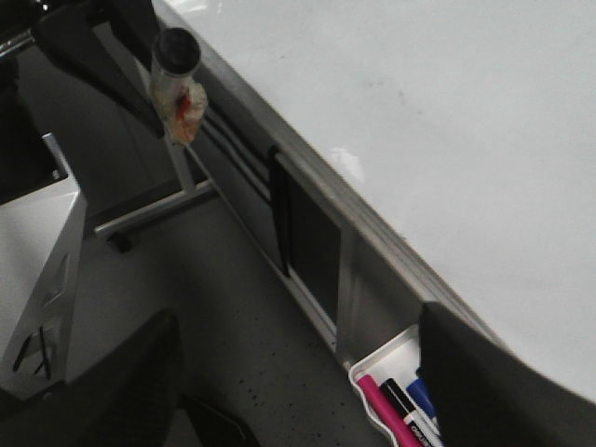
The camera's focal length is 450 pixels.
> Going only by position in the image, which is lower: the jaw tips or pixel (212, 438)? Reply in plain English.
Pixel (212, 438) is lower in the image.
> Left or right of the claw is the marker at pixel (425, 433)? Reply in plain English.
To center on the marker at pixel (425, 433), the arm must translate right.
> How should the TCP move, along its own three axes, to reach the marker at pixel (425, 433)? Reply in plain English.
The fingertips will meet the marker at pixel (425, 433) after a gripper-frame move of 9.6 cm to the right, 20.9 cm down and 16.9 cm forward.
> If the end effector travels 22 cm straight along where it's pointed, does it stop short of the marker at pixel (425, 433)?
no
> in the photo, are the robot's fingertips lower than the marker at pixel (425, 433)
No.
